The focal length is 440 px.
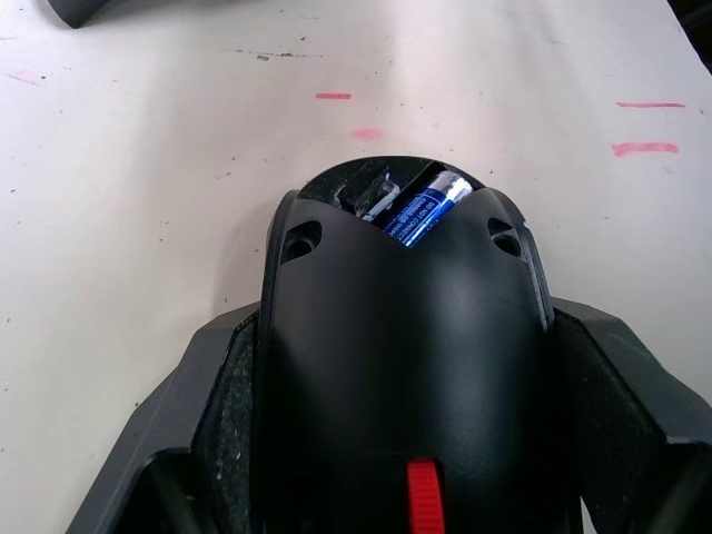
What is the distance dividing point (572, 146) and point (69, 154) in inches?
6.07

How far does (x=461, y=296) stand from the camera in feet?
0.277

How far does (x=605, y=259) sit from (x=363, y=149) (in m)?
0.075

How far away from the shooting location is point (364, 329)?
0.080 metres

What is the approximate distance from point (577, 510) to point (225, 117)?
134 mm

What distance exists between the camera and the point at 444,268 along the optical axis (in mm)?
87

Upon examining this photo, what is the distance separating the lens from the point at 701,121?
146 millimetres

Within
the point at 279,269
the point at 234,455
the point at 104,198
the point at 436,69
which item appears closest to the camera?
the point at 234,455

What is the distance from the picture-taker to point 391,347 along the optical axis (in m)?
0.079

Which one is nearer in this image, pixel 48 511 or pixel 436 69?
pixel 48 511

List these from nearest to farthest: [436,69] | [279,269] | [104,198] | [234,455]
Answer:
[234,455], [279,269], [104,198], [436,69]

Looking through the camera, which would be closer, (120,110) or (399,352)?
(399,352)

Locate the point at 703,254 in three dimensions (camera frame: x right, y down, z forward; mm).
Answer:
(97, -4, 120)

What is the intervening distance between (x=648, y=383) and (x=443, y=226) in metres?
0.047

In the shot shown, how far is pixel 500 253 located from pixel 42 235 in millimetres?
114

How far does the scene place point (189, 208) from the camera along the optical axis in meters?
0.118

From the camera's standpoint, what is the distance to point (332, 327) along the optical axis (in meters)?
0.081

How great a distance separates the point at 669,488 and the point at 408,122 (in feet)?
0.378

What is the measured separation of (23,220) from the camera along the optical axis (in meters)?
0.115

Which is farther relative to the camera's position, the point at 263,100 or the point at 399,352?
the point at 263,100

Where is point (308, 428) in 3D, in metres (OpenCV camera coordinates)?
(-0.008, 0.027, 0.074)

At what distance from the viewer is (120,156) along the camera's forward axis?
126 millimetres

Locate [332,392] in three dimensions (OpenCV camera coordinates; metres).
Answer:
(-0.004, 0.021, 0.075)
